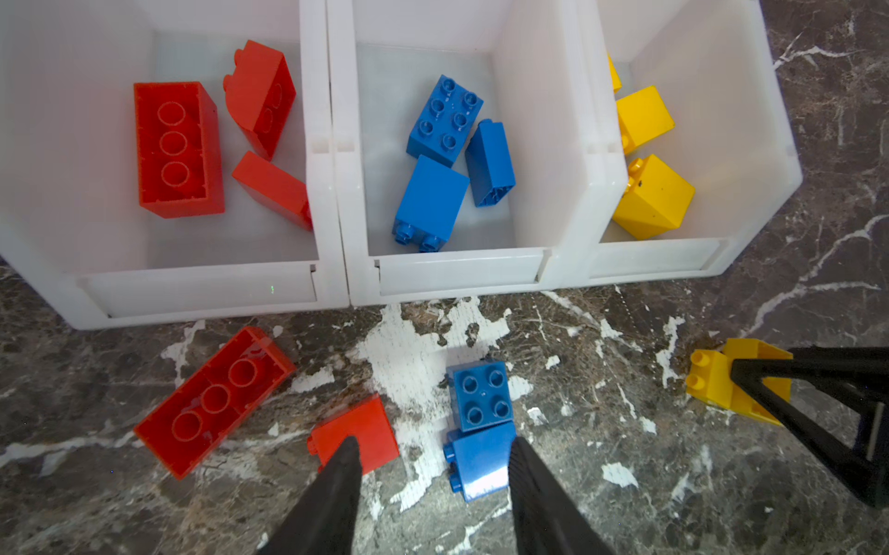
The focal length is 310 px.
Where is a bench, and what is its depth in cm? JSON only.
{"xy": [625, 433], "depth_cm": 21.3}
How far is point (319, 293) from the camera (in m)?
0.153
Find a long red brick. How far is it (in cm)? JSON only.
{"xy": [214, 402], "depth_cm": 15.5}
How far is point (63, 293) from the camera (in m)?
0.128
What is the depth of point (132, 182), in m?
0.167
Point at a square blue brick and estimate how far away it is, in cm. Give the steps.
Position in the image: (480, 395)
Edges: (455, 400), (508, 389)
Size in pixels = sqrt((508 - 455)^2 + (400 - 389)^2) = 54 px
True size: about 3.2 cm
Distance from the camera = focal length * true size / size in pixels = 310 * 3.2 / 54 = 18.4 cm
